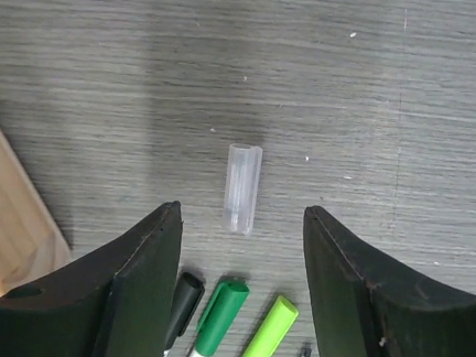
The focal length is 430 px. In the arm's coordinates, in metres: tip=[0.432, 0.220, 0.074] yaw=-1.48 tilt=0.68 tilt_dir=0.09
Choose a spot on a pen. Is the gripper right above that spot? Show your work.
Pen: pixel (281, 316)
Spot straight below the gripper: (242, 181)
Error right in the image ≈ 0.019 m
Error up in the image ≈ -0.069 m
Image right, in the arm's axes = (cos(yaw), sin(yaw)) = (cos(-1.48), sin(-1.48)) = (0.091, -0.996)
Image up, in the arm's axes = (-sin(yaw), cos(yaw)) = (0.996, 0.091)
Move = error right × image right + error up × image up = 0.019 × (0.091, -0.996) + (-0.069) × (0.996, 0.091) = (-0.067, -0.025) m
Target = tip + move = (0.432, 0.220) + (-0.067, -0.025) = (0.365, 0.195) m
Distance to move = √((-0.067)² + (-0.025)²) = 0.072 m
Lined up (within 0.02 m)? 0.072 ≥ 0.02, so no
